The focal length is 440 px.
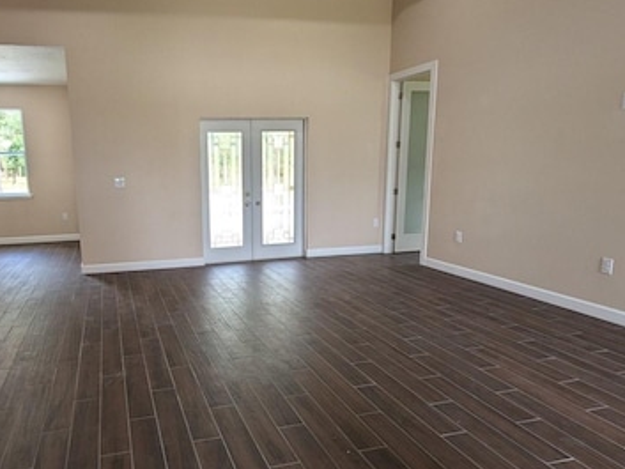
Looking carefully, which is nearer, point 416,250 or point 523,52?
point 523,52

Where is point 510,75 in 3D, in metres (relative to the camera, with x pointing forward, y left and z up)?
(4.90, -1.85, 1.56)

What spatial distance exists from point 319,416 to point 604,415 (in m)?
1.53

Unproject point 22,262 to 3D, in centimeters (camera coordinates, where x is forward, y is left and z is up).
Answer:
(575, 435, -43)

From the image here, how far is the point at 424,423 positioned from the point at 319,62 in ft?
16.2

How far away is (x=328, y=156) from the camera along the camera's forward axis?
6.39m

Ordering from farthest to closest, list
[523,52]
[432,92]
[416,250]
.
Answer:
[416,250] → [432,92] → [523,52]

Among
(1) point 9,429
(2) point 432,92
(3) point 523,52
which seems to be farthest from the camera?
(2) point 432,92

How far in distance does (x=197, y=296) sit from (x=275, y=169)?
240 cm

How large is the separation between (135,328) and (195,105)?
316 cm

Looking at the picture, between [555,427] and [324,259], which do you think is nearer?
[555,427]

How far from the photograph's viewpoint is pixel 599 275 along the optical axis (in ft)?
14.1

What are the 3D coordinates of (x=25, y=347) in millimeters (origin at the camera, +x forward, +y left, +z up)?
(2999, 2245, -892)

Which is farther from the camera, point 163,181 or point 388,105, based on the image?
point 388,105

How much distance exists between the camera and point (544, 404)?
111 inches

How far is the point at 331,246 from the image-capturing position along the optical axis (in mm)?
6607

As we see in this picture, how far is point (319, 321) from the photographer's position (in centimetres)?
393

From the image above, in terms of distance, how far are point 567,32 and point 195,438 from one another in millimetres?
4480

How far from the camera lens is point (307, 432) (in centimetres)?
231

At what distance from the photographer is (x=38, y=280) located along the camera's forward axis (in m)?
4.86

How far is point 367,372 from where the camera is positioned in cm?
303

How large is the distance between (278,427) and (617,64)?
3858 mm

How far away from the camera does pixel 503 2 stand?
491cm
